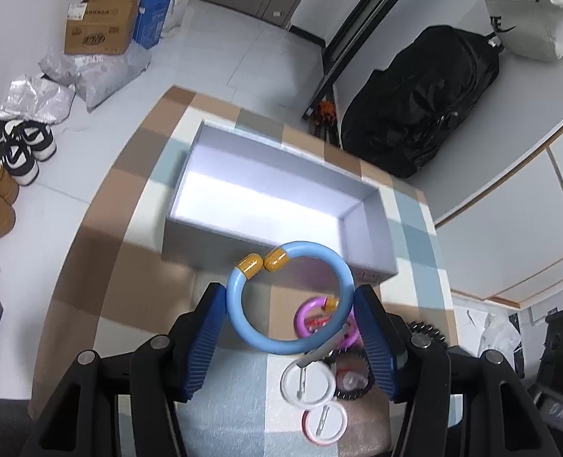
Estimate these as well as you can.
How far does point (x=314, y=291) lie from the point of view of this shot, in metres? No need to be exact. Roughly 0.23 m.
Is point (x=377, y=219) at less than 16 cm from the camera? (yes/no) No.
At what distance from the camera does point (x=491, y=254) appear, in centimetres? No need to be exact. Roughly 60 cm.
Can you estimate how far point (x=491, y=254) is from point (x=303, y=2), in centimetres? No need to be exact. Roughly 229 cm.
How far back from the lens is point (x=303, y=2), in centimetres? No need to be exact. Roughly 164 cm.
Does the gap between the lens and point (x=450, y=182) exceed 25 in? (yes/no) No.
